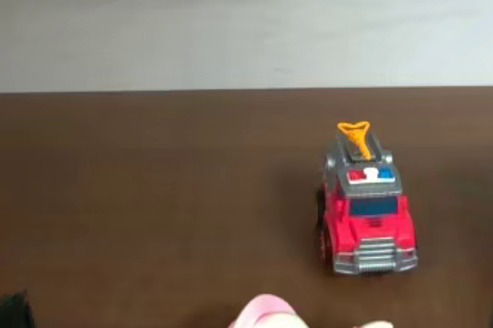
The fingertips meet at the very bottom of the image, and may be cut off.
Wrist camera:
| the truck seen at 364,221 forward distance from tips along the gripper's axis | 200 millimetres. |
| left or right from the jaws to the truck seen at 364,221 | Right. |
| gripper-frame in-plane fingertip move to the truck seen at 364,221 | 67 millimetres right, 117 millimetres down. |
